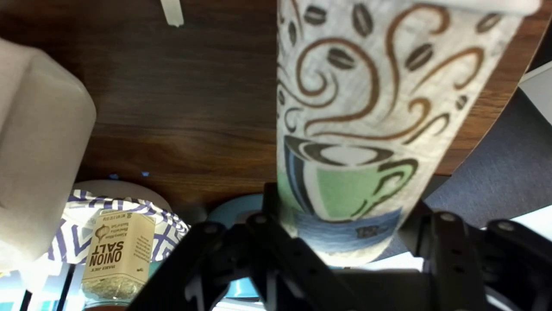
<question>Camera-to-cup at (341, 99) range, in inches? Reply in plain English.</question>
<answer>It's roughly 3.1 in from the lens.</answer>
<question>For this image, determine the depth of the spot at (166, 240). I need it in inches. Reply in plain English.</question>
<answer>I'd estimate 13.2 in.</answer>
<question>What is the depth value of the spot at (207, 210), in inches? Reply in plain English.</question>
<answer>The depth is 13.6 in.</answer>
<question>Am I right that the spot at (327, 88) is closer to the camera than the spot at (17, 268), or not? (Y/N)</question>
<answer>Y</answer>
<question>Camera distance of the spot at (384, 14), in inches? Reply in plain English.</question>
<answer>Roughly 2.5 in from the viewpoint.</answer>
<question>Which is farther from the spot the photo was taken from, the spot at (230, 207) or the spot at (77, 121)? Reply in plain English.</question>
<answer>It's the spot at (230, 207).</answer>
